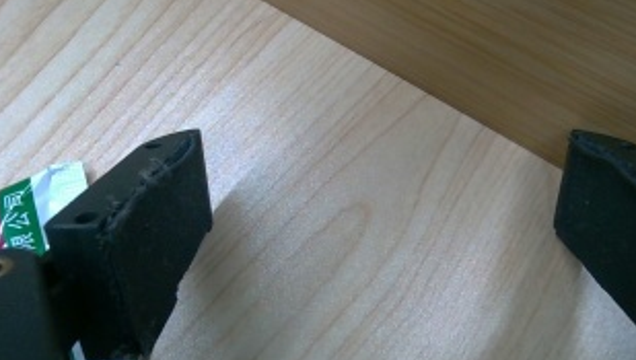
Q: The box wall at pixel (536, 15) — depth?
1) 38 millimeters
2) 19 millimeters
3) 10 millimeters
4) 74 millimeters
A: 4) 74 millimeters
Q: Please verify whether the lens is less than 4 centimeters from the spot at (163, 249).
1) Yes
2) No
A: 2) No
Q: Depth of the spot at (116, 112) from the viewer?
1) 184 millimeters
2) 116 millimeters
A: 2) 116 millimeters
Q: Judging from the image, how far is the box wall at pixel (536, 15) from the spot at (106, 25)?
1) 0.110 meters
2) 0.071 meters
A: 1) 0.110 meters
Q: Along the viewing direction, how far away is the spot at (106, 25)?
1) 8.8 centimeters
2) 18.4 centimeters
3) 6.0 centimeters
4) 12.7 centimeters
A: 4) 12.7 centimeters
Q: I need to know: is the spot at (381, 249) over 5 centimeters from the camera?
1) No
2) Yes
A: 2) Yes
